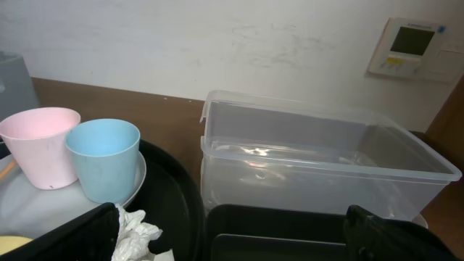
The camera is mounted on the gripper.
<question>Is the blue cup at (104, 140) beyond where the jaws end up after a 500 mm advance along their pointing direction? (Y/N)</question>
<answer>N</answer>
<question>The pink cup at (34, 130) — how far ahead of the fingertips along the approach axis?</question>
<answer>192 mm</answer>
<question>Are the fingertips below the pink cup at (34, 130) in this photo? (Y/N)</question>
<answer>Y</answer>
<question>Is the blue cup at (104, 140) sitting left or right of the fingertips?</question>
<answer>left</answer>
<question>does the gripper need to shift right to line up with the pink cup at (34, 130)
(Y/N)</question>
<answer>N</answer>
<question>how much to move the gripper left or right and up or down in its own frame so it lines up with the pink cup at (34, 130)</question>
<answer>left 246 mm, then down 51 mm</answer>
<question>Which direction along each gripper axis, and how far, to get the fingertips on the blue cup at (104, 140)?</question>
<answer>left 161 mm, then down 65 mm, then forward 193 mm</answer>
